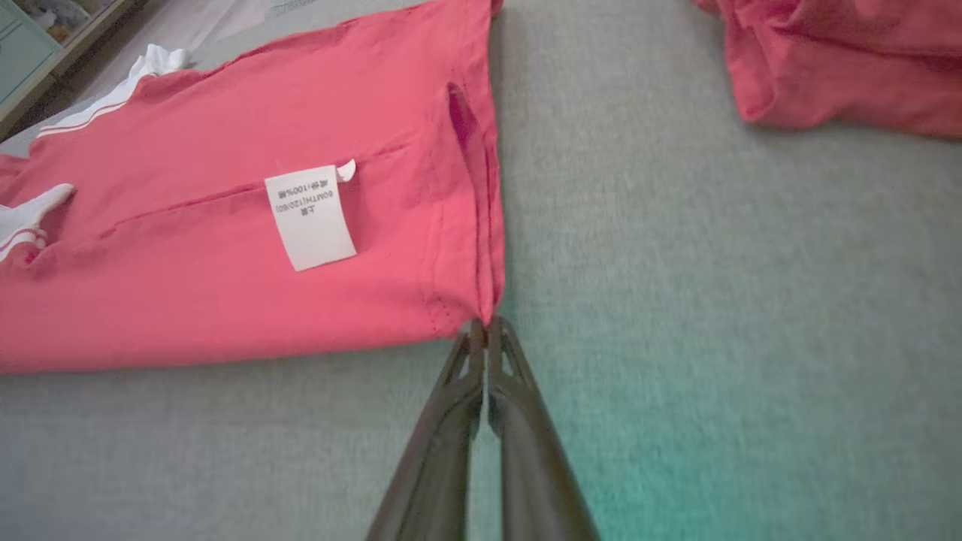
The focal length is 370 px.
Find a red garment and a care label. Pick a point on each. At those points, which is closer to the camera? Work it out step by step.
Red garment: at (161, 284), depth ≈ 16.5 cm
Care label: at (302, 190), depth ≈ 13.9 cm
Depths: 13.9 < 16.5
Closer: care label
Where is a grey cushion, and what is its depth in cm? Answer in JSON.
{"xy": [733, 309], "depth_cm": 11.3}
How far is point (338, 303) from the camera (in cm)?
13.9
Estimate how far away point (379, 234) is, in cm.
14.9
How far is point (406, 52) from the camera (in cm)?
19.6
